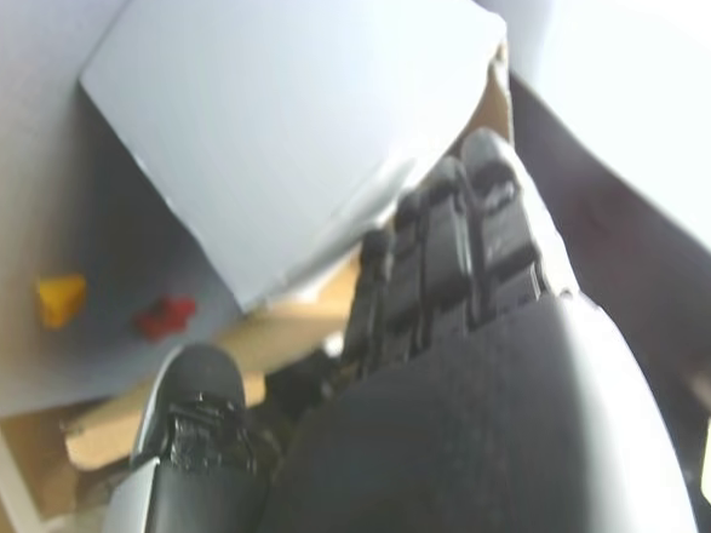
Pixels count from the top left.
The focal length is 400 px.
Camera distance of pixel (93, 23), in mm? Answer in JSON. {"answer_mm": 209}
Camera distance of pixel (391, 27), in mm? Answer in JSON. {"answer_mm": 151}
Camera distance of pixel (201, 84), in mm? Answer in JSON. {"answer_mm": 185}
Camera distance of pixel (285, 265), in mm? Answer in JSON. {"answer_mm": 160}
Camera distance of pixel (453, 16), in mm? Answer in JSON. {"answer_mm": 143}
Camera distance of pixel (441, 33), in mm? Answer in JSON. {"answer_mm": 144}
